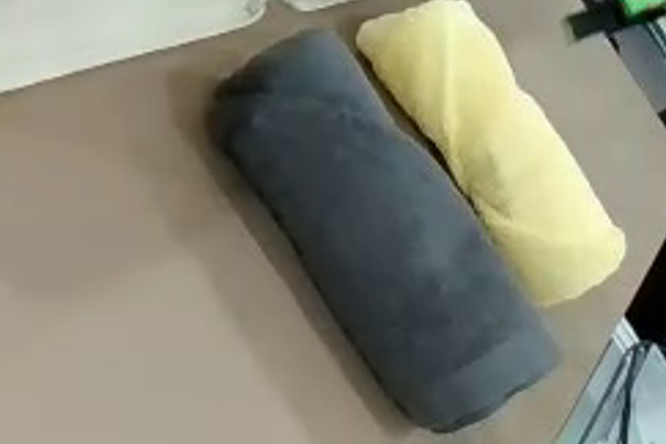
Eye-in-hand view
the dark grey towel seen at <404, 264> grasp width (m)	0.082
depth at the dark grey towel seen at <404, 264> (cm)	46.7
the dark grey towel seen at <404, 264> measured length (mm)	204
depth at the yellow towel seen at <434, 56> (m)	0.622
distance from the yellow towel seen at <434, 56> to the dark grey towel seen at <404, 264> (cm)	20.3
